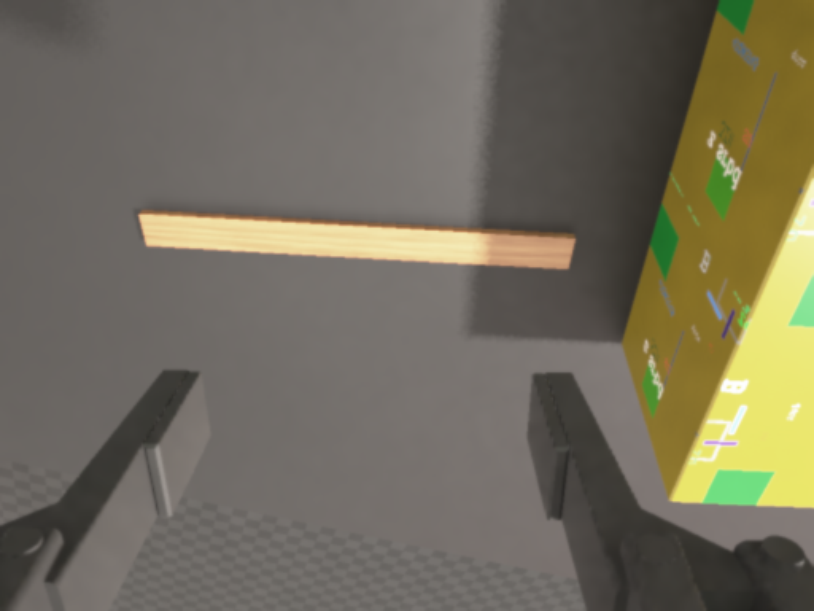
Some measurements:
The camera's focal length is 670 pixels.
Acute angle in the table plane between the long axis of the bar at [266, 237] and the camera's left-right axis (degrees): 2
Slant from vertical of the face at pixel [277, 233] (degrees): 90
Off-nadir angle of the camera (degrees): 39
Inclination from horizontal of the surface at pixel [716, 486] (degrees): 0
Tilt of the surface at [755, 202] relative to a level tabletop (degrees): 90
